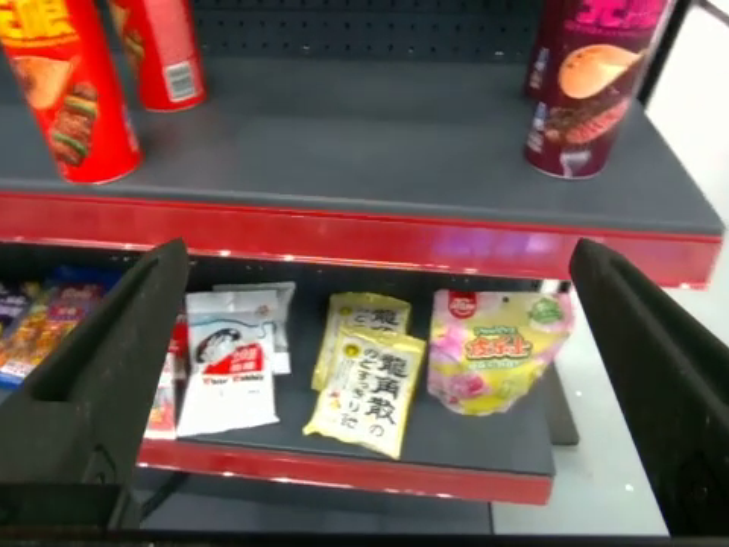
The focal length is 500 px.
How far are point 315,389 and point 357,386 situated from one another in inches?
2.65

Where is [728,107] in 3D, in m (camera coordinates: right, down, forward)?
(1.883, -0.865, 2.689)

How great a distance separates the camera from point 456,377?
2.318 ft

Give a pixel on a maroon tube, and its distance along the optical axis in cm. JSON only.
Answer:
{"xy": [583, 84], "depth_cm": 36.4}

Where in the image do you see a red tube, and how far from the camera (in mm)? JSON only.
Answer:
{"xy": [75, 84], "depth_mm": 333}

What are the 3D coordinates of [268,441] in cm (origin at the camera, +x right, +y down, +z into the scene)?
(-13.5, 23.4, 69.1)

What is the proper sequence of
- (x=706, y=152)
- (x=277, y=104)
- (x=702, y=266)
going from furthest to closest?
(x=706, y=152) > (x=277, y=104) > (x=702, y=266)

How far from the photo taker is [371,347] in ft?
2.592

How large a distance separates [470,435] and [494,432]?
3.7 centimetres

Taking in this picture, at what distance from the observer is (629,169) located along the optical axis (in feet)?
1.403

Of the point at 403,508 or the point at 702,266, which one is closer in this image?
the point at 702,266

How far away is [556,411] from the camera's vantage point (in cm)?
135.4

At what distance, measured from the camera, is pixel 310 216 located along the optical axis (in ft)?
1.227

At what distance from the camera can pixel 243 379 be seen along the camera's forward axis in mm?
727

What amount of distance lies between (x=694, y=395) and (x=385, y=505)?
43.05 inches

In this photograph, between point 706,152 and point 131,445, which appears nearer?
point 131,445

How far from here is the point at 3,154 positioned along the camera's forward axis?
428 millimetres

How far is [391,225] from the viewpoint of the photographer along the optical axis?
1.226ft

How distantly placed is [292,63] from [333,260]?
0.322m
